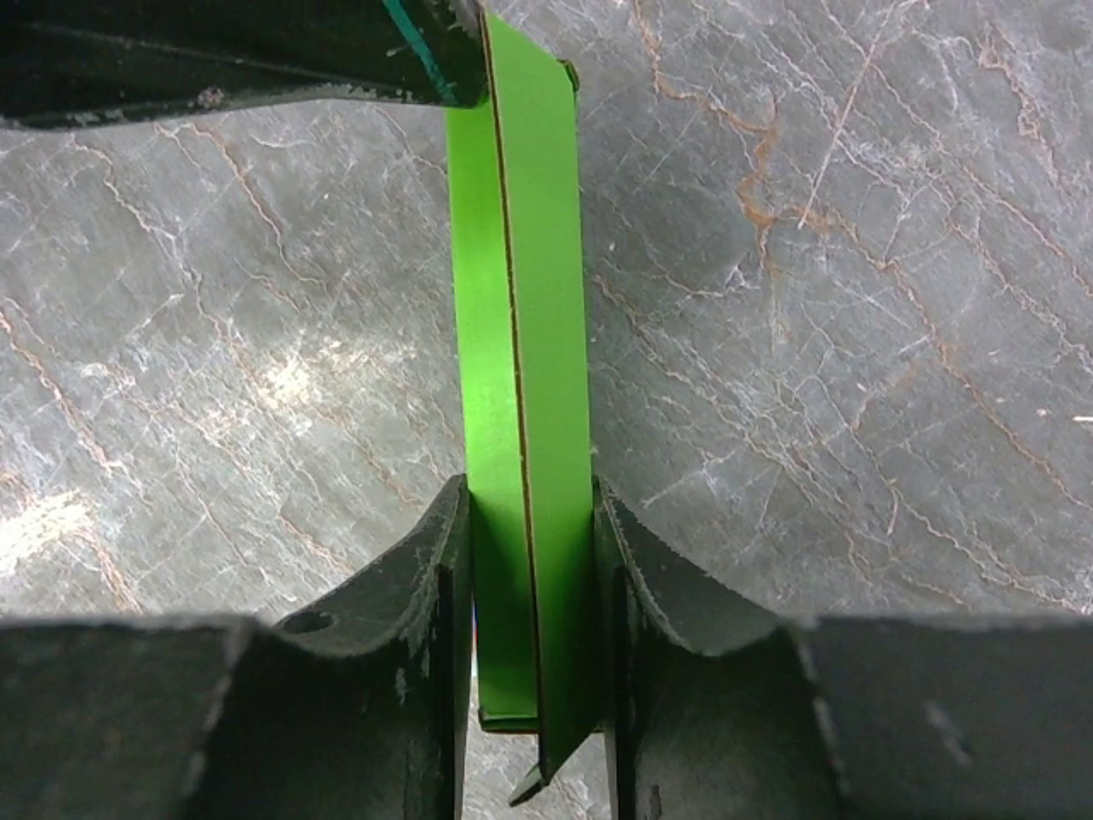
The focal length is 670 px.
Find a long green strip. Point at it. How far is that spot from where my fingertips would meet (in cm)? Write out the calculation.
Where the fingertips would meet: at (533, 493), depth ~ 14.9 cm
Long green strip: at (514, 183), depth ~ 12.1 cm
Forward = object depth - fingertip depth = 12.1 - 14.9 = -2.8 cm
Right of the fingertips ~ -0.3 cm
Down from the fingertips ~ -5.9 cm
Total distance = sqrt(forward**2 + right**2 + down**2) = sqrt((-2.8)**2 + (-0.3)**2 + (-5.9)**2) = 6.5 cm
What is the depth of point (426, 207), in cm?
21.0
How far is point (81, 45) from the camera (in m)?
0.088
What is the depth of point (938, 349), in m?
0.200
